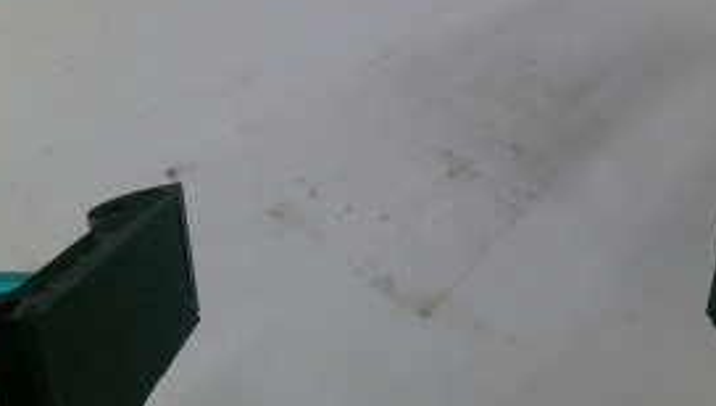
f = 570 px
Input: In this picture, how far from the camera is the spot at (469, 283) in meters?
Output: 0.194 m
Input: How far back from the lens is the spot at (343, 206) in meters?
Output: 0.223 m
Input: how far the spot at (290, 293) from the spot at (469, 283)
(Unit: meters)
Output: 0.060 m
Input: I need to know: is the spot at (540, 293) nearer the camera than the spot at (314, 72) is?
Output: yes
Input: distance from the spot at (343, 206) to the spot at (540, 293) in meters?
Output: 0.080 m
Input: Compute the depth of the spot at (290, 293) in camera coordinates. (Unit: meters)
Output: 0.190 m
